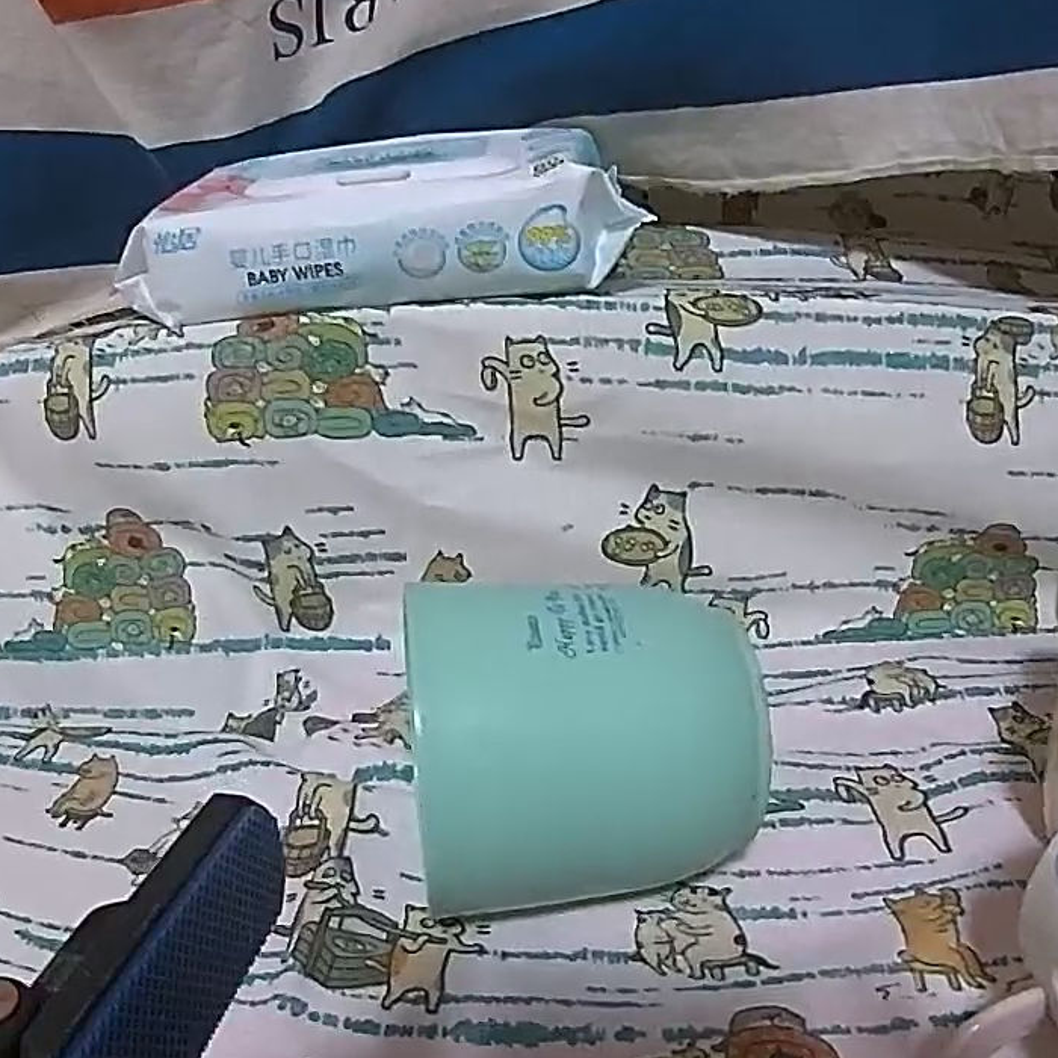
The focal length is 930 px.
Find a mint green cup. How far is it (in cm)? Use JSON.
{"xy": [593, 736], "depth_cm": 21.3}
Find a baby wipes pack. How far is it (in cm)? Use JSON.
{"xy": [442, 218], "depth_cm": 33.3}
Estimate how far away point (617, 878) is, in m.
0.23
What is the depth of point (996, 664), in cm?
38.4
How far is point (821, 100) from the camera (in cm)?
38.9
